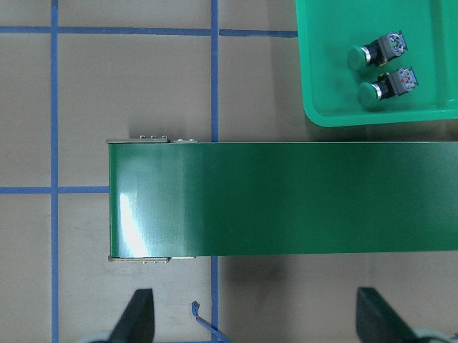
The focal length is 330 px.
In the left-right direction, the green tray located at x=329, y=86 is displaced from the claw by 140 millimeters right.
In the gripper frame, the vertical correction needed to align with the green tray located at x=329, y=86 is 153 millimeters up.
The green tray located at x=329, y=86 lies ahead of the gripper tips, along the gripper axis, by 370 millimeters.
